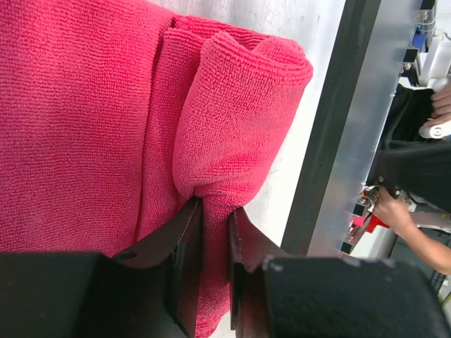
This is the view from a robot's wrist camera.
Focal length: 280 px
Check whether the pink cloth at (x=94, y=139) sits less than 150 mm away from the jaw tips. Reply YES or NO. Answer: YES.
